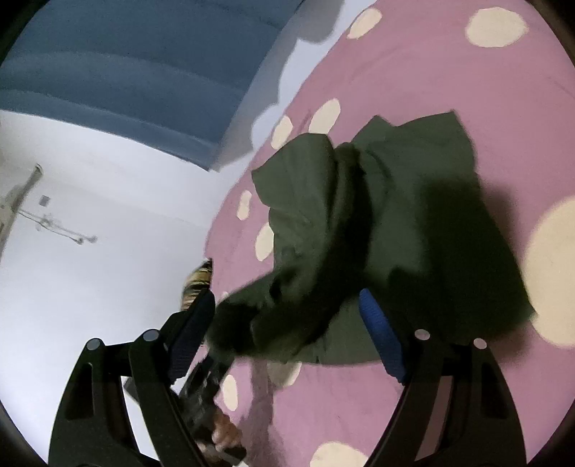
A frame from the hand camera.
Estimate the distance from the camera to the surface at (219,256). 34.0 inches
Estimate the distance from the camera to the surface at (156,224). 51.2 inches
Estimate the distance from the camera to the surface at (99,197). 43.5 inches
